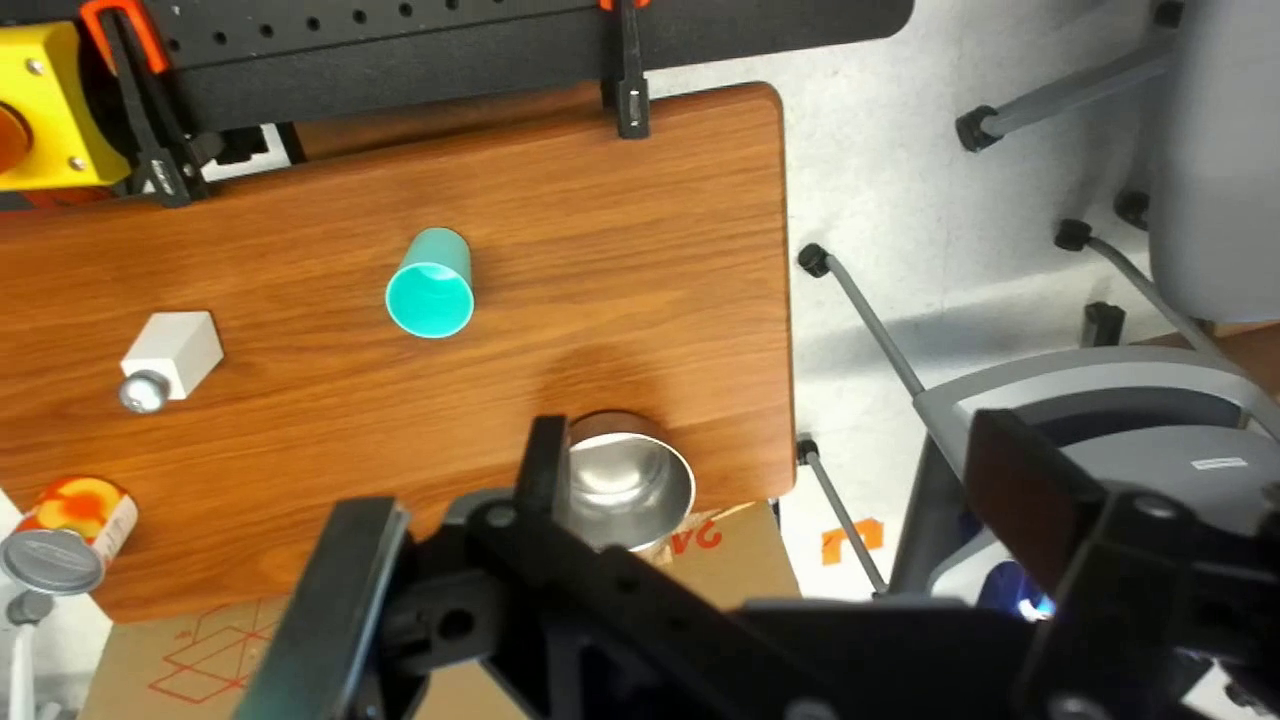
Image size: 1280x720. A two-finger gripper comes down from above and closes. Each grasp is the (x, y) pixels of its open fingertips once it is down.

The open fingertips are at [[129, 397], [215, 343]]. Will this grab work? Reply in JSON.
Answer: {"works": true}

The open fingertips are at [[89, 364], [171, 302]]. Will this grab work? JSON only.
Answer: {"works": false, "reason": "slips"}

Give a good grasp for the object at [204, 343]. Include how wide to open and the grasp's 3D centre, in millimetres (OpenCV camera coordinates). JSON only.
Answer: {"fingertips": [[92, 373], [224, 361]], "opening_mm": 77, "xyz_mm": [-294, 3, 447]}

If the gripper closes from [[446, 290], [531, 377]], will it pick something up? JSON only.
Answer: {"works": false, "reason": "finger_hits_object"}

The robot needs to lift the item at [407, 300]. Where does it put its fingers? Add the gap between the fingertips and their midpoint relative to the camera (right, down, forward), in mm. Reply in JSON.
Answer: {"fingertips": [[375, 266], [491, 302]], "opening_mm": 69, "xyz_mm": [-123, -46, 434]}

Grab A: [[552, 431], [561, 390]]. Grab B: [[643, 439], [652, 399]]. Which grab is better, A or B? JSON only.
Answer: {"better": "B", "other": "misses"}

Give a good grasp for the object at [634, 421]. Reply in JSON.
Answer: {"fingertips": [[624, 443], [641, 386]]}

